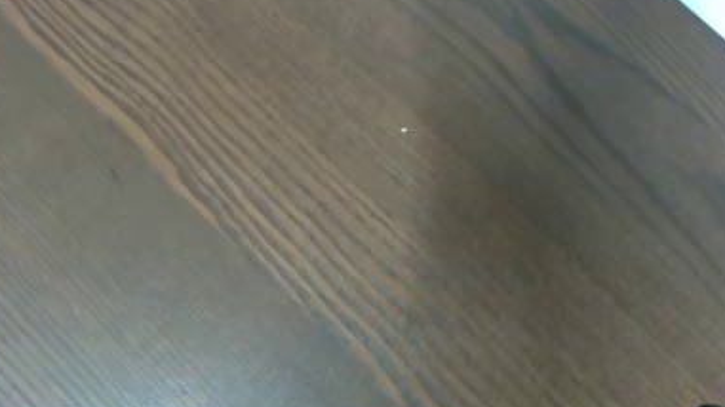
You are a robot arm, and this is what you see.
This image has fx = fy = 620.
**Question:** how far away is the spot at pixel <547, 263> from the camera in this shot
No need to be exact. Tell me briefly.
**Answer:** The spot at pixel <547, 263> sits 40 centimetres from the camera.

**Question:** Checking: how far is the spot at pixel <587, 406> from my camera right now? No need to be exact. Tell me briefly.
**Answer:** The z-distance from the camera to the spot at pixel <587, 406> is 38 centimetres.

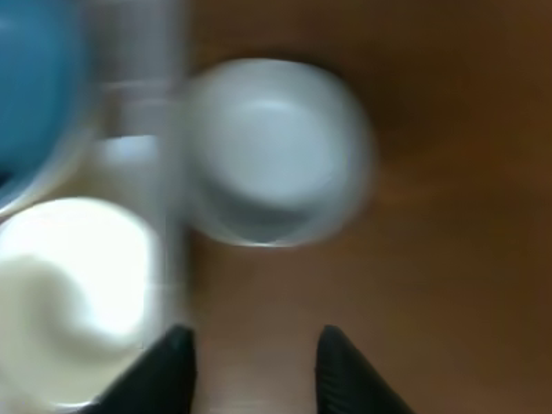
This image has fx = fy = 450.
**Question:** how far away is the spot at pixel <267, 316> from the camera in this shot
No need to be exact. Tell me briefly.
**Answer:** The spot at pixel <267, 316> sits 31 centimetres from the camera.

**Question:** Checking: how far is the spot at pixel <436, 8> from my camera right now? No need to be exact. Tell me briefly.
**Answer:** The z-distance from the camera to the spot at pixel <436, 8> is 34 centimetres.

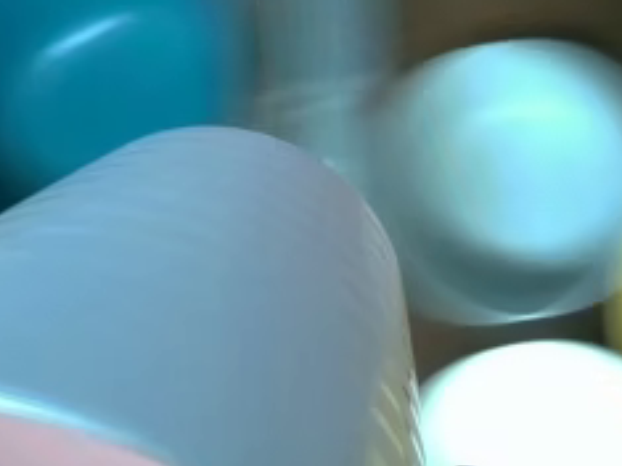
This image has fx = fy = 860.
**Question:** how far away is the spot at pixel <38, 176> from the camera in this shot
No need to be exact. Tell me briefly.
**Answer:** The spot at pixel <38, 176> sits 43 centimetres from the camera.

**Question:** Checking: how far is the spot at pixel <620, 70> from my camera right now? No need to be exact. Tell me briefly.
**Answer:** The z-distance from the camera to the spot at pixel <620, 70> is 39 centimetres.

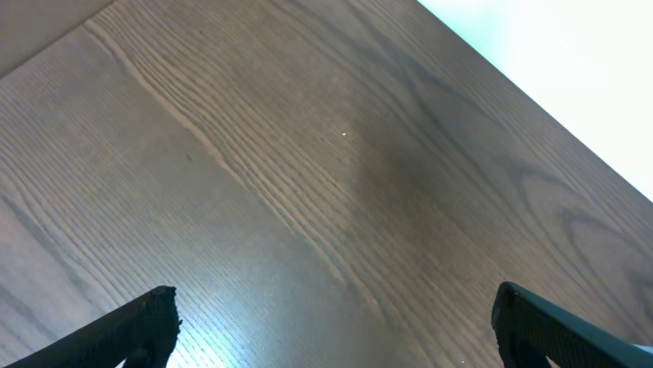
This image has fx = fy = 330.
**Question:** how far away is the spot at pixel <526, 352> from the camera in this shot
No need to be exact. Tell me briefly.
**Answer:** The spot at pixel <526, 352> sits 8 centimetres from the camera.

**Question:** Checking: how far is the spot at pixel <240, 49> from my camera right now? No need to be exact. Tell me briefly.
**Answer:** The z-distance from the camera to the spot at pixel <240, 49> is 43 centimetres.

